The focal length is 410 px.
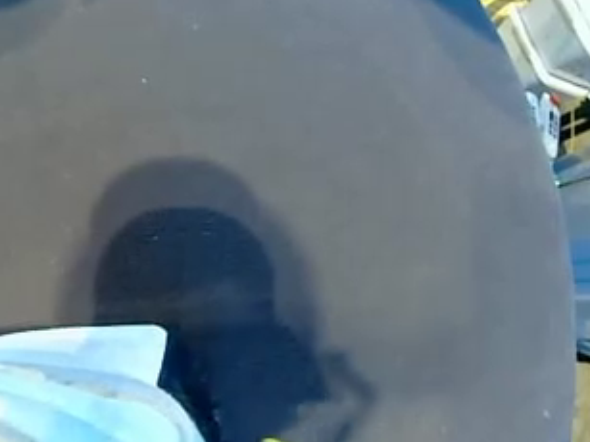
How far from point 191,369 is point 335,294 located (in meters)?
0.066

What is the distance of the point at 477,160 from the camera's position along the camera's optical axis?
0.679 feet

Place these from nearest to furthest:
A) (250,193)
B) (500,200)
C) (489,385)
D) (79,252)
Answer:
(79,252), (250,193), (489,385), (500,200)

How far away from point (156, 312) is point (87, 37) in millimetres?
130

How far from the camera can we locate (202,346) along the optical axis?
148 millimetres

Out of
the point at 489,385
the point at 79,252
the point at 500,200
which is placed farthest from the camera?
the point at 500,200

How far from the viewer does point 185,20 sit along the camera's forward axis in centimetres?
17.3

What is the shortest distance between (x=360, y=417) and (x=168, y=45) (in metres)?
0.186

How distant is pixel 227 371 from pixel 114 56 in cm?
14.5

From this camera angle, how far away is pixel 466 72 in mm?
219

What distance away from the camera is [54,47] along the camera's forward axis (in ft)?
0.502

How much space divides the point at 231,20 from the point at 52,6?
88 mm

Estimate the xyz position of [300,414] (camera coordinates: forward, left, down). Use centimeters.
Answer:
(15.5, -0.6, 7.8)

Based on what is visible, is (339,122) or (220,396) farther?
(339,122)

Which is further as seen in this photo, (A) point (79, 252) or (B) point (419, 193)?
(B) point (419, 193)

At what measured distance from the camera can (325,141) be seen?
180mm

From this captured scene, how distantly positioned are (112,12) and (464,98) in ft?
0.617

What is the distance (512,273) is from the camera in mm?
202

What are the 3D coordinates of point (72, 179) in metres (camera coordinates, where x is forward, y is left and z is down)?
(0.145, 0.087, -0.019)

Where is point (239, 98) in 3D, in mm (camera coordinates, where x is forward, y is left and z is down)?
(172, 22, -53)

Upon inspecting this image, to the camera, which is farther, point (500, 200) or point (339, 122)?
point (500, 200)

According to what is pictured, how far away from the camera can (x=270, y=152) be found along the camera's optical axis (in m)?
0.171

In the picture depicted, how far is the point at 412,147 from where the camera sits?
194 millimetres
